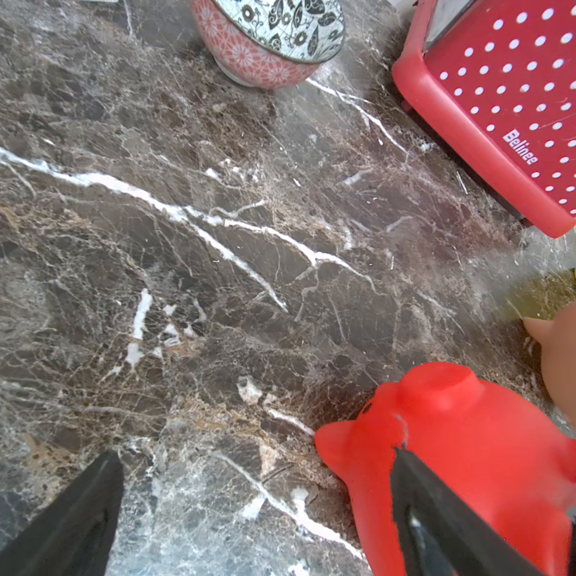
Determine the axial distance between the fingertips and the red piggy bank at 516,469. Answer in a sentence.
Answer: Looking down the gripper's axis, the fingertips are behind the red piggy bank at 516,469 by 19 millimeters.
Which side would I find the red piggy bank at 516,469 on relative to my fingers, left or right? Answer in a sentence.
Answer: Aligning the TCP with the red piggy bank at 516,469 requires a shift to the right.
